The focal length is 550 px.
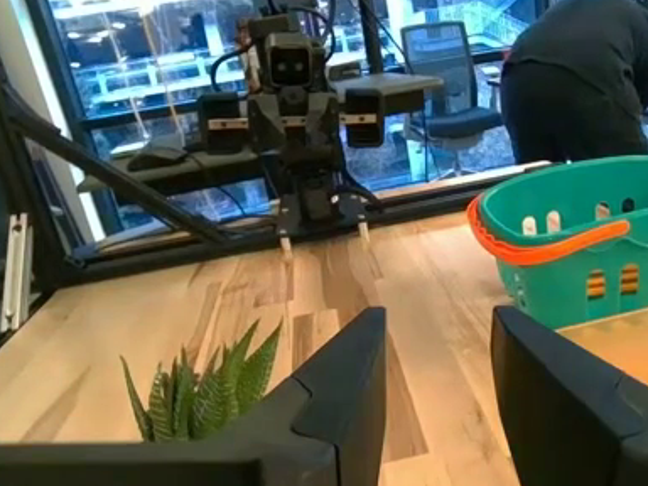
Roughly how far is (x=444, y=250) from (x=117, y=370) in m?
0.37

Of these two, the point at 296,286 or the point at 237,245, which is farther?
the point at 237,245

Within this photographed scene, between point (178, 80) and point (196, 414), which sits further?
point (178, 80)

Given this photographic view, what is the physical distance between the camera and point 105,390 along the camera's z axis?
49.9cm

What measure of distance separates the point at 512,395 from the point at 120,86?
4124 millimetres

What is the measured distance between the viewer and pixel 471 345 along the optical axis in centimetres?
44.5

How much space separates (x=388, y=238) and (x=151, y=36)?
11.325 ft

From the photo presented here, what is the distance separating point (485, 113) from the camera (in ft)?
11.21

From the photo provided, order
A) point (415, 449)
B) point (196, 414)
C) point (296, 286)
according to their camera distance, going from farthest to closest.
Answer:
point (296, 286) > point (415, 449) > point (196, 414)

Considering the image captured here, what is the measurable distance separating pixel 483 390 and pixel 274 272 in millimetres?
356

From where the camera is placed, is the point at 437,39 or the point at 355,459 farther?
the point at 437,39

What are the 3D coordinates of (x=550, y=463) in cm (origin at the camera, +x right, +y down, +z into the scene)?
(3.2, 3.1, 7.4)

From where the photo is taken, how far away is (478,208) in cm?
45.2

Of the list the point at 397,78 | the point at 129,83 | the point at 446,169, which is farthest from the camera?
the point at 129,83

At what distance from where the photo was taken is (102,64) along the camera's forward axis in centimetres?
379.2

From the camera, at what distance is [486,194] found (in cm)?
47.2

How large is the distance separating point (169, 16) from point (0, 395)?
3576 mm

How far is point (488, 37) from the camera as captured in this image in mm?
3604

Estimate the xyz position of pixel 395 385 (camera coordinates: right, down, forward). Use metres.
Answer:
(0.056, 0.109, 0.415)

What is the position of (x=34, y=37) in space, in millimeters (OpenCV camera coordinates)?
(-1836, -1317, 3724)

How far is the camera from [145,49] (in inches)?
147.03

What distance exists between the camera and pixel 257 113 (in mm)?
564

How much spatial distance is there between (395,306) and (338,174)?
1.004ft
